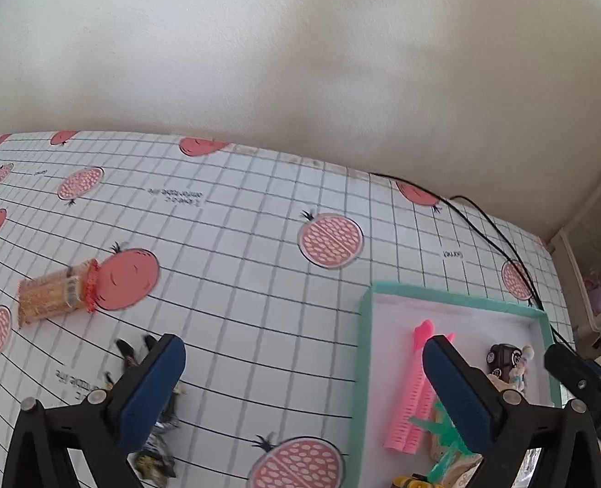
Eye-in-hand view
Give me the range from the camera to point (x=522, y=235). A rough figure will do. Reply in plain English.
Point (x=522, y=235) appears at a camera distance of 326 mm.
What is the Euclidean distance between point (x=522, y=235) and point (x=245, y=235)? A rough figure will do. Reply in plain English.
The direct distance between point (x=522, y=235) and point (x=245, y=235) works out to 394 mm.
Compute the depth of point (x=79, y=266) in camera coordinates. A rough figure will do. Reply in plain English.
The z-distance from the camera to point (x=79, y=266) is 178 mm.
